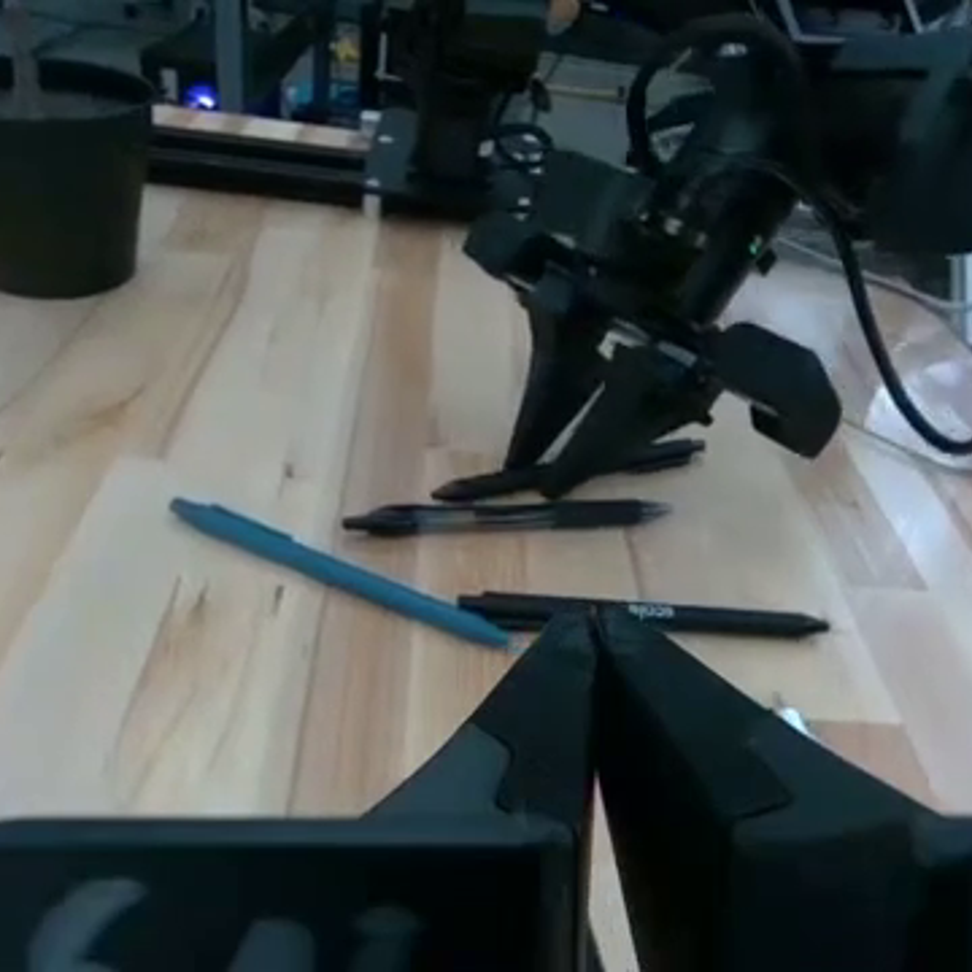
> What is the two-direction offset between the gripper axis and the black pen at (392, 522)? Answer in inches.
2.2 left, 3.0 down
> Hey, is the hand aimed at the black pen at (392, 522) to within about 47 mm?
No
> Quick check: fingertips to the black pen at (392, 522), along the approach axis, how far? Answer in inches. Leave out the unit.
9.2
